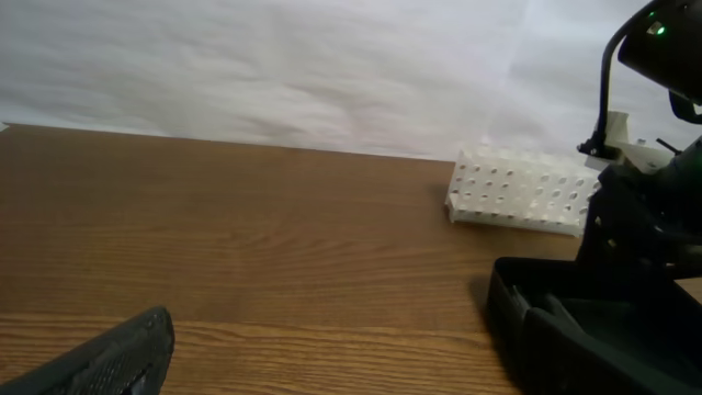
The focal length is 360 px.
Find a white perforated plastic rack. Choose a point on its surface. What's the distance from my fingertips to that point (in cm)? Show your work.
Where the fingertips would meet: at (345, 329), depth ≈ 9.7 cm
White perforated plastic rack: at (520, 190), depth ≈ 47.2 cm
Ahead = object depth − fingertip depth = 47.2 − 9.7 = 37.5 cm
Right of the fingertips ≈ 23.4 cm
Down from the fingertips ≈ -4.7 cm
Distance = √(ahead² + right² + down²) = √(37.5² + 23.4² + (-4.7)²) = 44.5 cm
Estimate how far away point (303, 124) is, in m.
0.618
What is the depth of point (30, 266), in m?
0.332
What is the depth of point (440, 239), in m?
0.438
